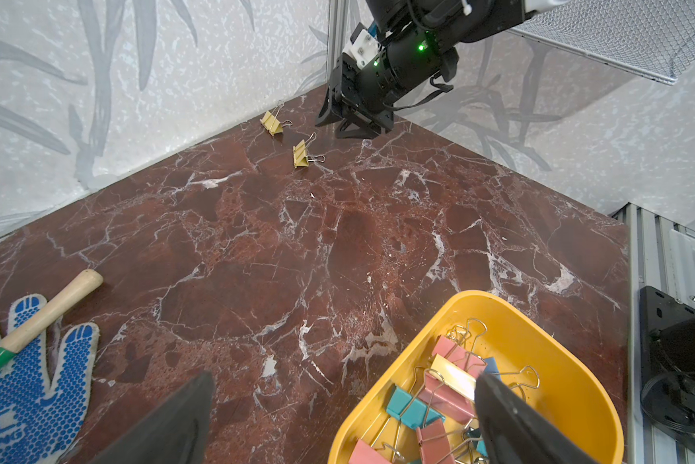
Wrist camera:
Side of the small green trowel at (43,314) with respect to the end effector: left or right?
Left, that's it.

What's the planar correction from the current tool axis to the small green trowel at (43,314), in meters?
Move the gripper 0.303 m to the left and 0.101 m down.

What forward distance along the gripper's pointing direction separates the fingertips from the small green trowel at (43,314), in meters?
0.148 m more.

